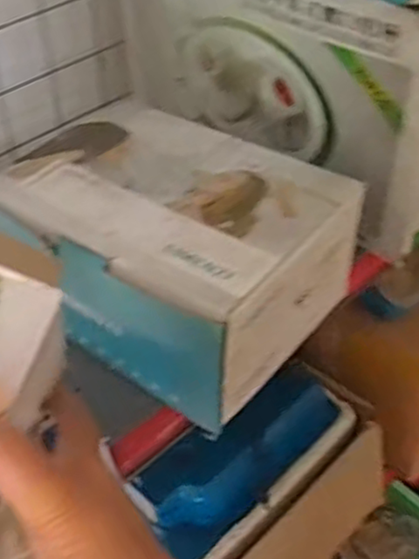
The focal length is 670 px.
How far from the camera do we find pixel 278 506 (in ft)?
2.310

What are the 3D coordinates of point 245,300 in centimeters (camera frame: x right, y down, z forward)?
(1.8, 1.1, 35.0)

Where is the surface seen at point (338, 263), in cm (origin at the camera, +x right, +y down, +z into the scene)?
(8.5, -1.1, 44.7)

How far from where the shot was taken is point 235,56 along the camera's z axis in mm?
521

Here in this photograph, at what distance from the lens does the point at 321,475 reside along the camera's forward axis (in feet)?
2.397

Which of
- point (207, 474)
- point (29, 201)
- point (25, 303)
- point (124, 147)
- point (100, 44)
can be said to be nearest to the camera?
point (25, 303)

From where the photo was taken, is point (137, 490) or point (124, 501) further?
point (137, 490)

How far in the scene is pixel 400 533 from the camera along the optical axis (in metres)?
1.320

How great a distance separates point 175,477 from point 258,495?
91 mm

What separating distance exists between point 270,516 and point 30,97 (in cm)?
47.7

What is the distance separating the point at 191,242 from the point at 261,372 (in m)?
0.096

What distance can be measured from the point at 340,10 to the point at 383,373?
50.4cm

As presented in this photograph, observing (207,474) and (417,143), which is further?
(207,474)

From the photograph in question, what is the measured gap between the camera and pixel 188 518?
0.678 metres

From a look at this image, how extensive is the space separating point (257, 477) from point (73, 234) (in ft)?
1.347

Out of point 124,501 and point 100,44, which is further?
point 100,44

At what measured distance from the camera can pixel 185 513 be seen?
0.677 meters

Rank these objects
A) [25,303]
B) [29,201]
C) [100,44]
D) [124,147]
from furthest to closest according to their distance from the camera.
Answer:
[100,44] > [124,147] > [29,201] > [25,303]

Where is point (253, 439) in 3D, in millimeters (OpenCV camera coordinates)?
(45, 165, 703)

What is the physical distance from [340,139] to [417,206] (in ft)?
0.237

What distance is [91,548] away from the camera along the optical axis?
0.809ft

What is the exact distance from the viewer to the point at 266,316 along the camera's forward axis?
1.244 ft

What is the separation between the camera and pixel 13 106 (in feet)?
1.911
